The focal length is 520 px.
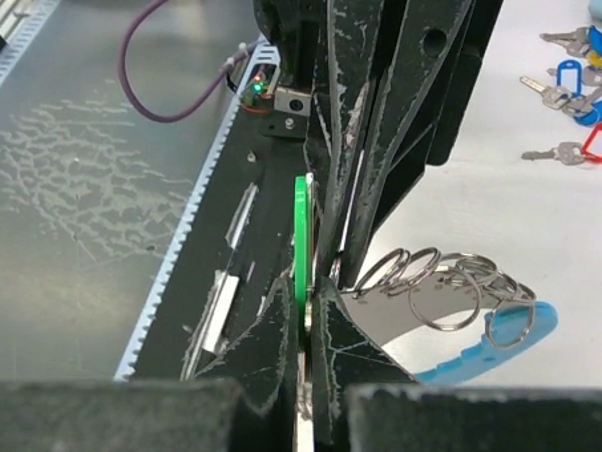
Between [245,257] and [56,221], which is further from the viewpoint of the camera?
[56,221]

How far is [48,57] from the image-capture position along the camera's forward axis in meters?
0.69

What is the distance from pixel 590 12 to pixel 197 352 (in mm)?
515

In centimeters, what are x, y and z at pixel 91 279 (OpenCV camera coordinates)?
(-19.9, 5.1, 49.5)

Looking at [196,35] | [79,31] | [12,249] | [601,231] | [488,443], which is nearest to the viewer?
[488,443]

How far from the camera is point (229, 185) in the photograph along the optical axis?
1.701 feet

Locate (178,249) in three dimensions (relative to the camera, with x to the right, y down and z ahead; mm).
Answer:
(-115, 22, 491)

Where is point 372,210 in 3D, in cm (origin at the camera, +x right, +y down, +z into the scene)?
(2.3, -0.5, 16.2)

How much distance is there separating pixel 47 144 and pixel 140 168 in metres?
0.14

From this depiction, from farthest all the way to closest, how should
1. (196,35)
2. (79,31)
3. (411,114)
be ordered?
(79,31), (196,35), (411,114)

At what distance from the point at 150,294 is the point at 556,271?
1.142ft

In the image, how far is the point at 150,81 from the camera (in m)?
0.62

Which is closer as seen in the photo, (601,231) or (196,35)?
(601,231)

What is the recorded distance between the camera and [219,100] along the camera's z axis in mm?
584

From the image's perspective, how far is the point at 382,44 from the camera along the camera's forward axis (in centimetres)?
16.4

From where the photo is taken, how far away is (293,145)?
0.53 meters

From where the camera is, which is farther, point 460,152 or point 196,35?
point 196,35

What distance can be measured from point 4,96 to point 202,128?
0.29 metres

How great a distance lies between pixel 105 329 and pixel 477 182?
0.36 m

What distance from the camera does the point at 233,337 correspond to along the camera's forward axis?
0.44 meters

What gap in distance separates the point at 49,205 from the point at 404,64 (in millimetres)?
495

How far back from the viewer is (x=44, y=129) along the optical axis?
618mm

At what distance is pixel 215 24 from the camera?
0.66m
